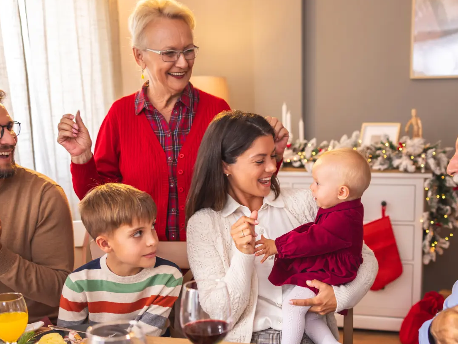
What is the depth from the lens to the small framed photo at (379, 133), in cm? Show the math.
Edge pixels: (360, 132), (400, 133)
Real size across the line of sight: about 31.0 cm
Size in the image = sqrt((400 - 360)^2 + (133 - 132)^2) = 40 px
Focal length: about 560 px
Depth = focal length * real size / size in the image = 560 * 31.0 / 40 = 434.0 cm
